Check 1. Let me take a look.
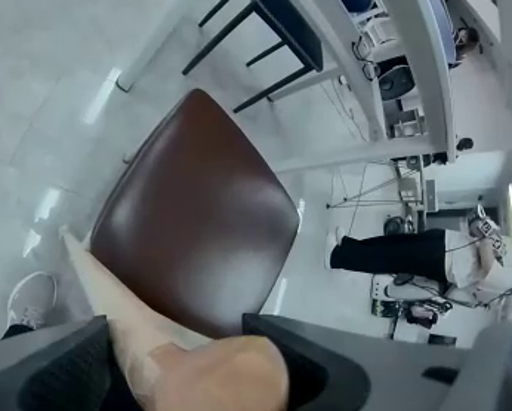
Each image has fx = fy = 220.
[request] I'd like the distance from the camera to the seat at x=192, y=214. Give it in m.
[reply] 0.324
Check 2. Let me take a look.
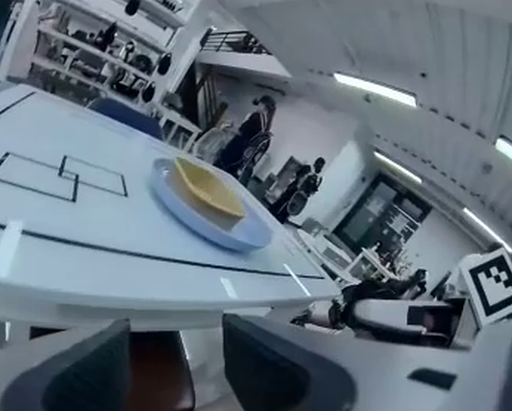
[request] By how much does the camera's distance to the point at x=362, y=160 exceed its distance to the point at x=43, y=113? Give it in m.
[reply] 5.034
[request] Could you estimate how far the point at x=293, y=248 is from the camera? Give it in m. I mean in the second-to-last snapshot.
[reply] 1.364
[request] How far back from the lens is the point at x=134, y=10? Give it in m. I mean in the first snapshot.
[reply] 0.637
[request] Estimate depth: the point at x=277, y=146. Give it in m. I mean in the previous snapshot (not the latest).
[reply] 1.270
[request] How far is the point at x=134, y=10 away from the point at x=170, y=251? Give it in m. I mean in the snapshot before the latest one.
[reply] 0.975
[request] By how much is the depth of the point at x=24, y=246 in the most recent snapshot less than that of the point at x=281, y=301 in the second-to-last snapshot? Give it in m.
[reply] 1.176
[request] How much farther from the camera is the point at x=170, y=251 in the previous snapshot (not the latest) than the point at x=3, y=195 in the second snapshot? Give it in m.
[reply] 0.184
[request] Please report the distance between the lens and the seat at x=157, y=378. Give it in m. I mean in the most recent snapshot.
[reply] 0.411
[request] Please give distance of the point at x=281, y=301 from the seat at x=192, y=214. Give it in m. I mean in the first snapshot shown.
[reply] 1.120
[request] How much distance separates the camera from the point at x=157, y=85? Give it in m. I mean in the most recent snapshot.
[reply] 2.573
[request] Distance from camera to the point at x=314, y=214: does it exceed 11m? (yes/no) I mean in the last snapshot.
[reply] no
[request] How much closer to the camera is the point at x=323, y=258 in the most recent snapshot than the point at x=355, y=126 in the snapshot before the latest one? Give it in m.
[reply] 1.177
